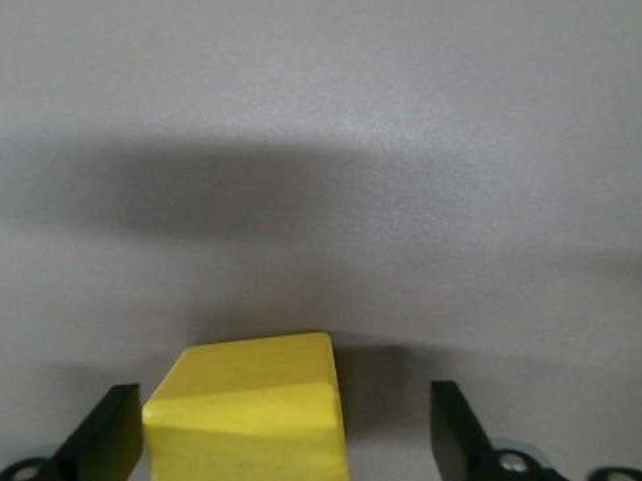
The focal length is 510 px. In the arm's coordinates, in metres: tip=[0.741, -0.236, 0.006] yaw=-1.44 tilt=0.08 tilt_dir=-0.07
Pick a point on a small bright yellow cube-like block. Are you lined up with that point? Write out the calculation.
Small bright yellow cube-like block: pixel (244, 419)
Where the gripper would land: (286, 393)
Offset right in the image ≈ -0.009 m
Offset up in the image ≈ 0.006 m (measured in the arm's xy plane; from this camera angle, the point appears below the landing spot)
Image right, in the arm's axes = (cos(yaw), sin(yaw)) = (cos(-1.44), sin(-1.44)) = (0.130, -0.991)
Image up, in the arm's axes = (-sin(yaw), cos(yaw)) = (0.991, 0.130)
Move = offset right · image right + offset up · image up = -0.009 · (0.130, -0.991) + 0.006 · (0.991, 0.130) = (0.005, 0.010) m
New position = tip + move = (0.741, -0.236) + (0.005, 0.010) = (0.746, -0.226) m
Distance to move = √(0.005² + 0.010²) = 0.011 m
Lined up (within 0.02 m)? 0.011 < 0.02, so yes
